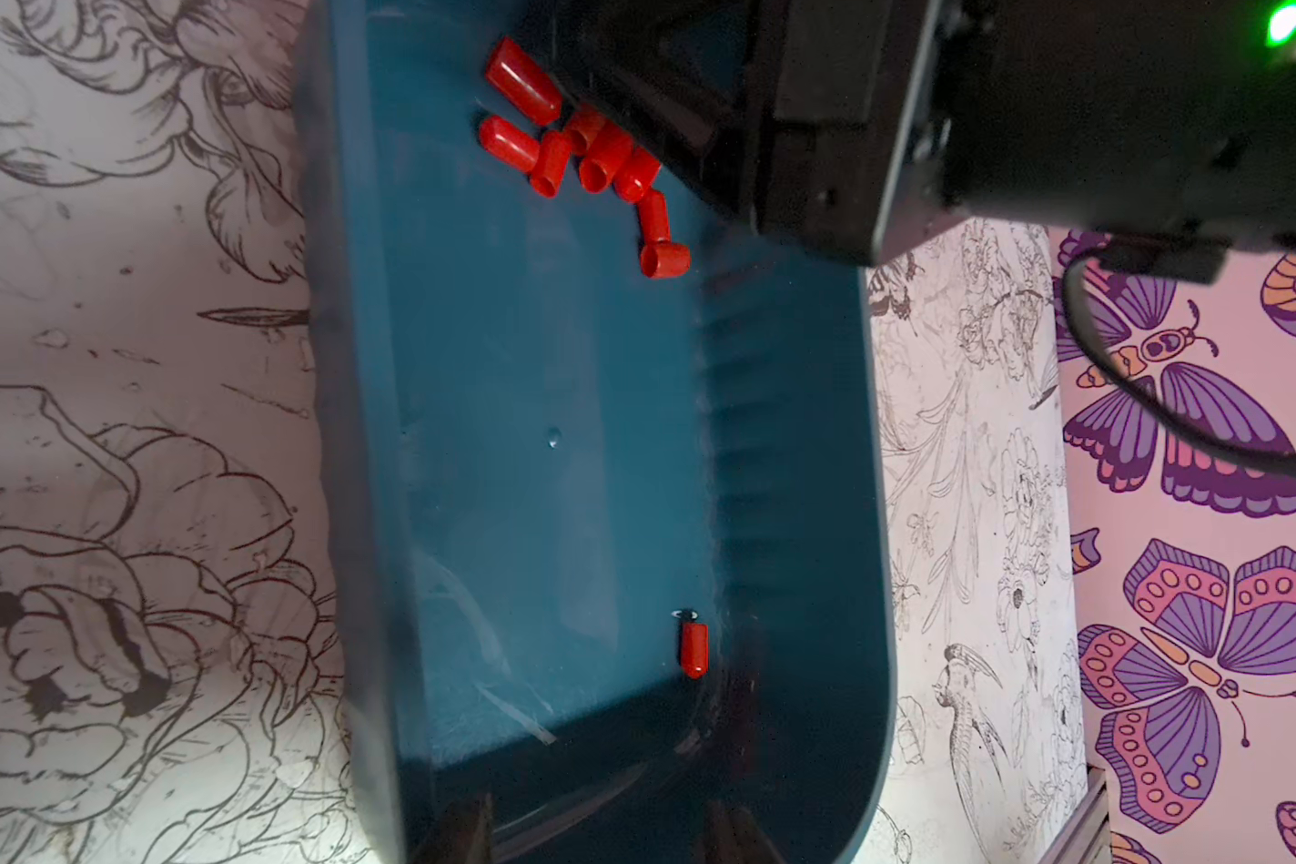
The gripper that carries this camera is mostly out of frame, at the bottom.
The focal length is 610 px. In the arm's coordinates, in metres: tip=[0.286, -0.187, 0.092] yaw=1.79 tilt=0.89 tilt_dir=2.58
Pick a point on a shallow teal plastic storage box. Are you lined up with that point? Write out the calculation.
Shallow teal plastic storage box: at (602, 442)
Going straight down, the gripper lands at: (392, 738)
Error right in the picture ≈ 0.064 m
Error up in the picture ≈ 0.078 m
Picture right, in the arm's axes = (cos(yaw), sin(yaw)) = (cos(1.79), sin(1.79)) = (-0.217, 0.976)
Picture up, in the arm's axes = (-sin(yaw), cos(yaw)) = (-0.976, -0.217)
Move = error right × picture right + error up × picture up = 0.064 × (-0.217, 0.976) + 0.078 × (-0.976, -0.217) = (-0.090, 0.046) m
New position = tip + move = (0.286, -0.187) + (-0.090, 0.046) = (0.196, -0.141) m
Distance to move = √((-0.090)² + 0.046²) = 0.101 m
Lined up (within 0.02 m)? 0.101 ≥ 0.02, so no
